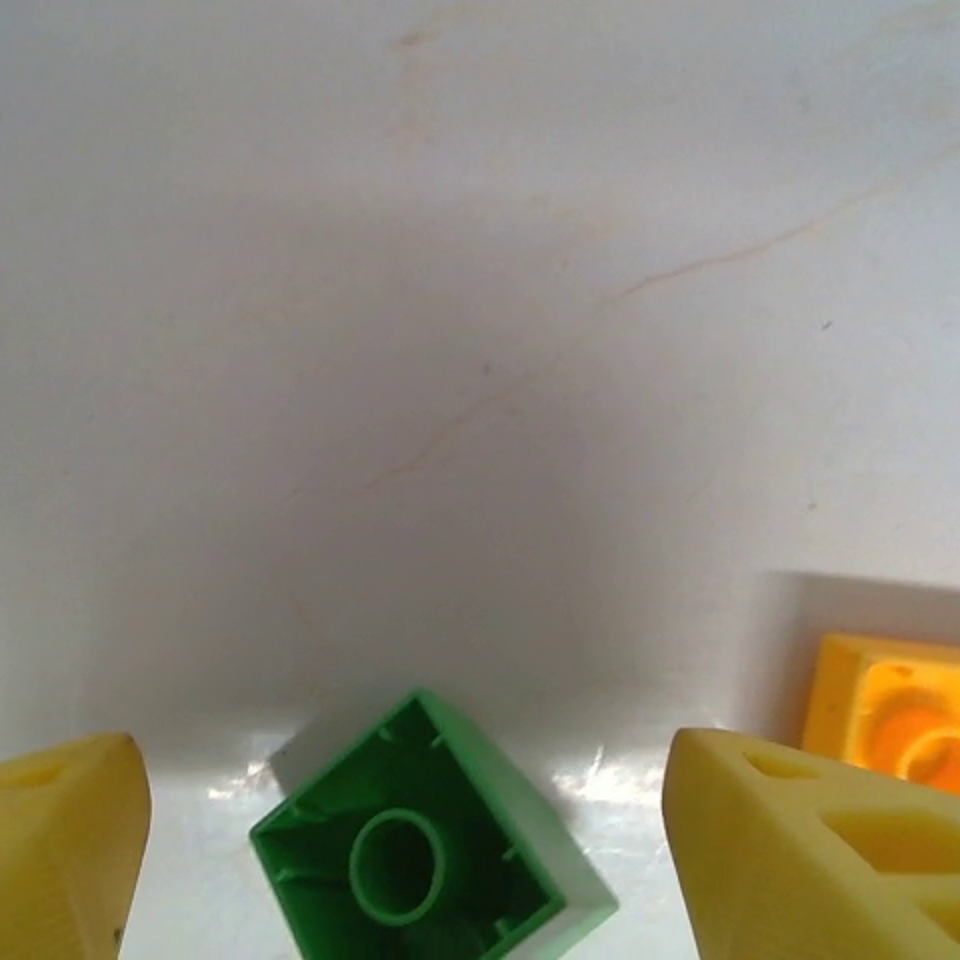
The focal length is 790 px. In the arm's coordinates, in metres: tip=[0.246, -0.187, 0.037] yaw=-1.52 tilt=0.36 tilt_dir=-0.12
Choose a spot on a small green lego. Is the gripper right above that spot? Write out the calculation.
Small green lego: pixel (419, 849)
Spot straight below the gripper: (395, 715)
Offset right in the image ≈ 0.002 m
Offset up in the image ≈ -0.017 m
Image right, in the arm's axes = (cos(yaw), sin(yaw)) = (cos(-1.52), sin(-1.52)) = (0.051, -0.999)
Image up, in the arm's axes = (-sin(yaw), cos(yaw)) = (0.999, 0.051)
Move = offset right × image right + offset up × image up = 0.002 × (0.051, -0.999) + (-0.017) × (0.999, 0.051) = (-0.017, -0.003) m
Target = tip + move = (0.246, -0.187) + (-0.017, -0.003) = (0.229, -0.190) m
Distance to move = √((-0.017)² + (-0.003)²) = 0.017 m
Lined up (within 0.02 m)? 0.017 < 0.02, so yes
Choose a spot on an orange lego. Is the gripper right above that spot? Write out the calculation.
Orange lego: pixel (913, 711)
Spot straight below the gripper: (395, 715)
Offset right in the image ≈ 0.069 m
Offset up in the image ≈ 0.001 m
Image right, in the arm's axes = (cos(yaw), sin(yaw)) = (cos(-1.52), sin(-1.52)) = (0.051, -0.999)
Image up, in the arm's axes = (-sin(yaw), cos(yaw)) = (0.999, 0.051)
Move = offset right × image right + offset up × image up = 0.069 × (0.051, -0.999) + 0.001 × (0.999, 0.051) = (0.005, -0.069) m
Target = tip + move = (0.246, -0.187) + (0.005, -0.069) = (0.251, -0.256) m
Distance to move = √(0.005² + (-0.069)²) = 0.069 m
Lined up (within 0.02 m)? 0.069 ≥ 0.02, so no
